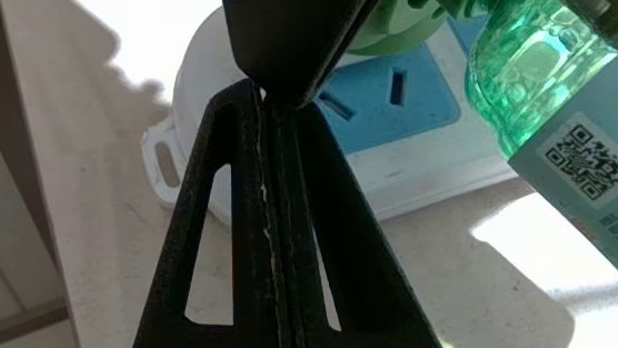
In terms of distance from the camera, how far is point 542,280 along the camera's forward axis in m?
0.17

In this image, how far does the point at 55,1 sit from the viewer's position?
21.4 cm

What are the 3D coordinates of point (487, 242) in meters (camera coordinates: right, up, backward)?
(0.039, -0.015, -0.173)

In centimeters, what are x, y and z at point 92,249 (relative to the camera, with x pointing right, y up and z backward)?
(-5.4, -1.9, -17.7)

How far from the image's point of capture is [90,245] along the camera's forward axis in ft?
0.58

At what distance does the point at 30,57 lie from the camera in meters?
0.20

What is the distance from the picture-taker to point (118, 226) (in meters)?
0.18

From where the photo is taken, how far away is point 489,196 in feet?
0.59

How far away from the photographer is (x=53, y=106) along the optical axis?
0.647 ft

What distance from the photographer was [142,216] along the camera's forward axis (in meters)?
0.18

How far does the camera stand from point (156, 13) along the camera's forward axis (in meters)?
0.22
